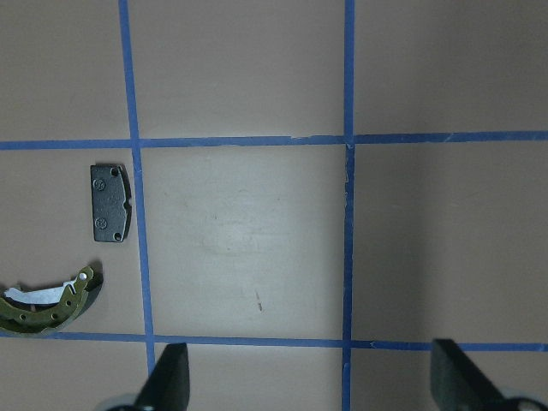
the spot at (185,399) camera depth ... 14.0cm
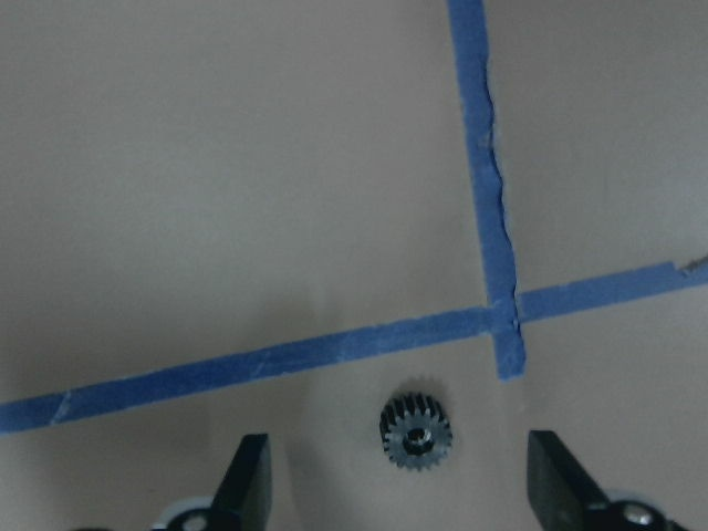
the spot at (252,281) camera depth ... 15.3cm
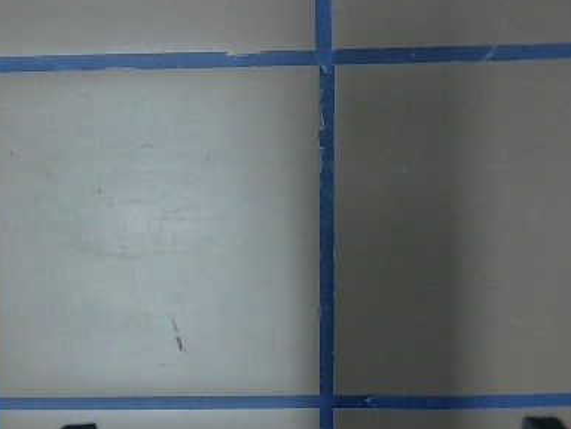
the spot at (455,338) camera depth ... 48.5cm
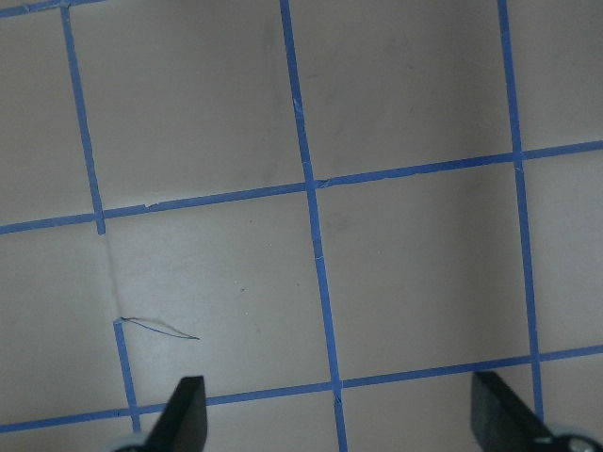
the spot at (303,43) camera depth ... 48.5cm
